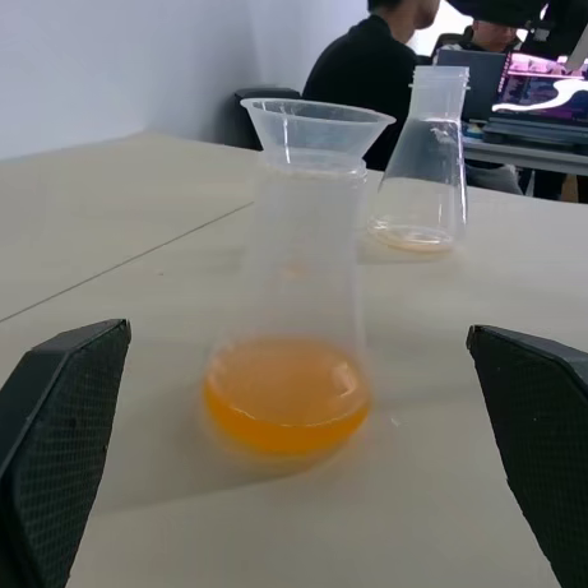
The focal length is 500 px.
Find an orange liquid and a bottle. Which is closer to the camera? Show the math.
Orange liquid: pixel (278, 413), depth ~ 22.5 cm
Bottle: pixel (406, 220), depth ~ 45.3 cm
Depths: 22.5 < 45.3
Closer: orange liquid
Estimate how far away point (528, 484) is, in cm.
7.9
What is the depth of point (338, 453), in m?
0.225
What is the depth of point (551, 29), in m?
0.276
